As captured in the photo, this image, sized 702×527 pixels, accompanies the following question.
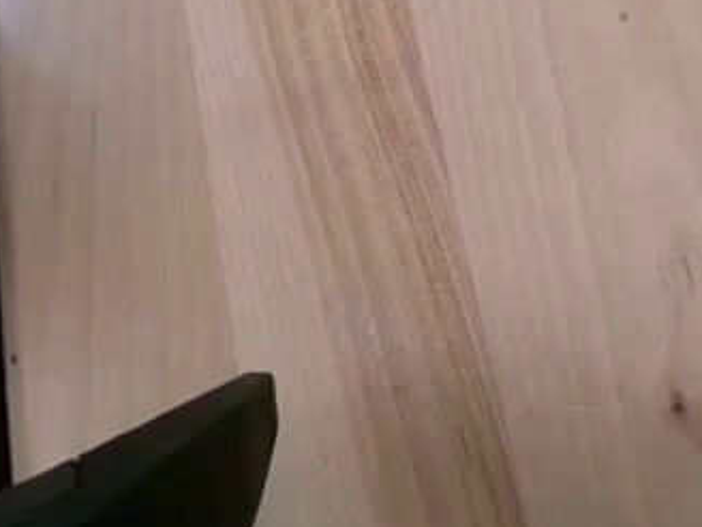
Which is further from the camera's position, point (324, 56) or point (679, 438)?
point (324, 56)

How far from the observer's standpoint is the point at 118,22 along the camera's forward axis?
15.8cm

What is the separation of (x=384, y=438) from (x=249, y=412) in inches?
1.24

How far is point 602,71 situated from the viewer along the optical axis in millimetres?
125

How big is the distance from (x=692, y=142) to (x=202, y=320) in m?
0.096

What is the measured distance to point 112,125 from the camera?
0.152 metres

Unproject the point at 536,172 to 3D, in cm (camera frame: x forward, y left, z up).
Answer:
(12.4, -3.4, 1.7)

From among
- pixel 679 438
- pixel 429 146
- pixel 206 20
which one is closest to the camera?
pixel 679 438

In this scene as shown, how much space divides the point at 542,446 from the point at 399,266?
0.041m

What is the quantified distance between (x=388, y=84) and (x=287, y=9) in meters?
0.028

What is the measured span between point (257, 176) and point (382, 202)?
0.084 feet

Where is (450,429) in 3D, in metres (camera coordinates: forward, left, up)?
(0.118, -0.017, -0.029)

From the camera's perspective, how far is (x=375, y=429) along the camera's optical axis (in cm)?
12.2

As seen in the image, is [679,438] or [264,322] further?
[264,322]

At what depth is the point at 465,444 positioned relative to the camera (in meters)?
0.117

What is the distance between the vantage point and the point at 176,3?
0.155 meters

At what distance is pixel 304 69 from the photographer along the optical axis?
0.467 ft

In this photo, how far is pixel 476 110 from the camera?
13.0 cm

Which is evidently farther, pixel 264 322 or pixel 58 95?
pixel 58 95

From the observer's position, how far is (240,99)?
145 millimetres

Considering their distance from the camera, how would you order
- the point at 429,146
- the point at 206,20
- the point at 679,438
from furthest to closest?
1. the point at 206,20
2. the point at 429,146
3. the point at 679,438

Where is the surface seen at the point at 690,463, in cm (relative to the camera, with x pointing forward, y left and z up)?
(10.5, -5.5, -3.3)
